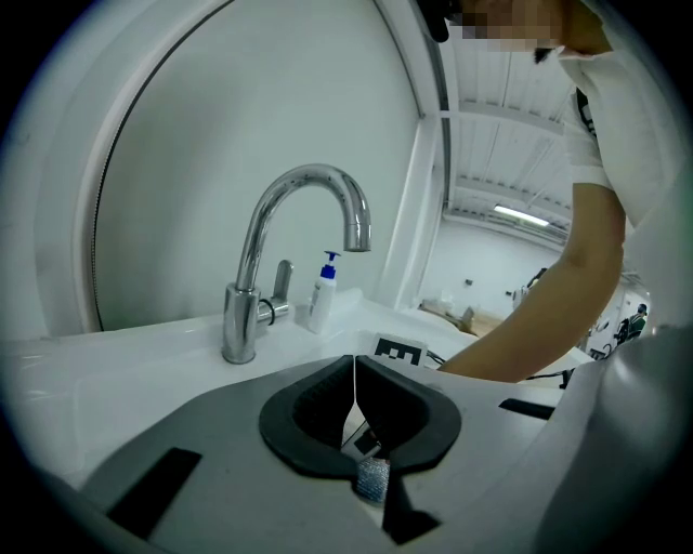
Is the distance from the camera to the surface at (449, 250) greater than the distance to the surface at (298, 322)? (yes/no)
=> yes
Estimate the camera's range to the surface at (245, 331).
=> Approximately 18.3 centimetres.
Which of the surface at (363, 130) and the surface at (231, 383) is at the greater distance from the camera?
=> That would be the surface at (363, 130).
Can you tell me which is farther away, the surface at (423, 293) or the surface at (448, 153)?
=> The surface at (423, 293) sits farther back.
